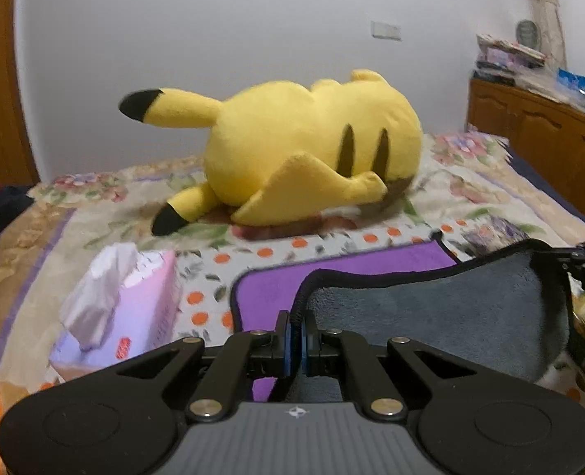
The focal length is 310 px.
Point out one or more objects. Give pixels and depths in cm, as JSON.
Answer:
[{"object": "towel", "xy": [440, 315], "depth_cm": 19.4}, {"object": "tissue box", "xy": [131, 303], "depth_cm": 23.7}]

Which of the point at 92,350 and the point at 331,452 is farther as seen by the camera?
the point at 92,350

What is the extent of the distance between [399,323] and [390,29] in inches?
64.53

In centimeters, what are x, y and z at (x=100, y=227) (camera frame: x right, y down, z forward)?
(-36.2, -2.2, 49.7)

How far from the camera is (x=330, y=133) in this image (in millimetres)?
458

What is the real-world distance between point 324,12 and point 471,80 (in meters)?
0.969

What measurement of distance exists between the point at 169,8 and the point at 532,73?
1820mm

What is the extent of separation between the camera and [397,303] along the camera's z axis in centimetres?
18.9

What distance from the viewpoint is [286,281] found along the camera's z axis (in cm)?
34.3

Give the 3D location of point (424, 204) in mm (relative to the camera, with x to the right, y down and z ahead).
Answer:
(251, -63, 544)

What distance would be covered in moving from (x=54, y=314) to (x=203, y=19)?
1.380 m

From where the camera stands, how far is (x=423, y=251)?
0.385 metres

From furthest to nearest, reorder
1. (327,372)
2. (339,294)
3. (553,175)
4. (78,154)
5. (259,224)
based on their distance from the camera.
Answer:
(78,154)
(553,175)
(259,224)
(339,294)
(327,372)

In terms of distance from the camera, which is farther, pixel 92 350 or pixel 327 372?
pixel 92 350

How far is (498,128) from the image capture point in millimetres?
1336

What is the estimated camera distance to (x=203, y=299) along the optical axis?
0.326 metres

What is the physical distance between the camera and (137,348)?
200 mm

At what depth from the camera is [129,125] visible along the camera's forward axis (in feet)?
4.291
